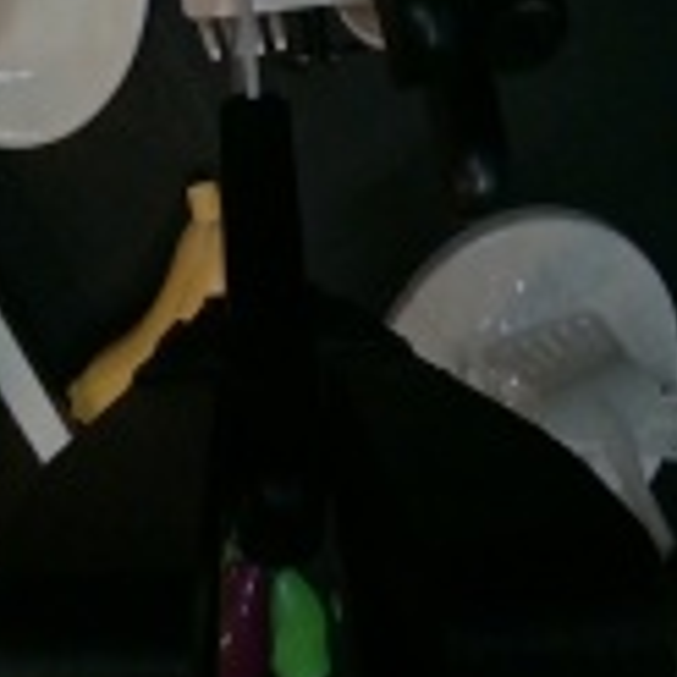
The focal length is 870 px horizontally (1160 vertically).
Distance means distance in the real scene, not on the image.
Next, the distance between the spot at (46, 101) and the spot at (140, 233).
5.6 centimeters
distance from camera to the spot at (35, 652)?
7.1 centimeters
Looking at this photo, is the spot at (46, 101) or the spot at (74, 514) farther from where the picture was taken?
the spot at (46, 101)
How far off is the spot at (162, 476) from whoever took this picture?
8.9 centimeters
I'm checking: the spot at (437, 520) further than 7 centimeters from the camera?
yep
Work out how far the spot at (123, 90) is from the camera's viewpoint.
31.4 centimeters
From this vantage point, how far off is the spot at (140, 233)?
33.7 centimeters
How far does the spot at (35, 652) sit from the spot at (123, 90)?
26.6 centimeters
